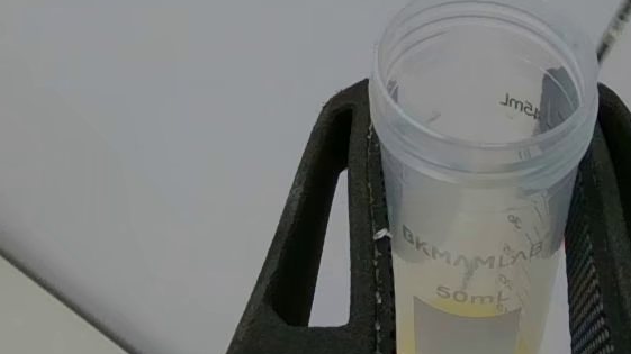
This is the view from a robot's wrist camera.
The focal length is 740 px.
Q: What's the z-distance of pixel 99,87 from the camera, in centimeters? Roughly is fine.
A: 46cm
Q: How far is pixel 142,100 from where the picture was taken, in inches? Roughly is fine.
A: 18in
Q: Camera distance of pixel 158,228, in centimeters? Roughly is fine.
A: 48cm
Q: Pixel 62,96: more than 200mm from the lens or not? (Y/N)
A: Y
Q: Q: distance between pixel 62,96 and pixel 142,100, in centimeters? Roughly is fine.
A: 7cm
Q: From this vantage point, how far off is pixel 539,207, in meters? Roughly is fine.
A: 0.14m
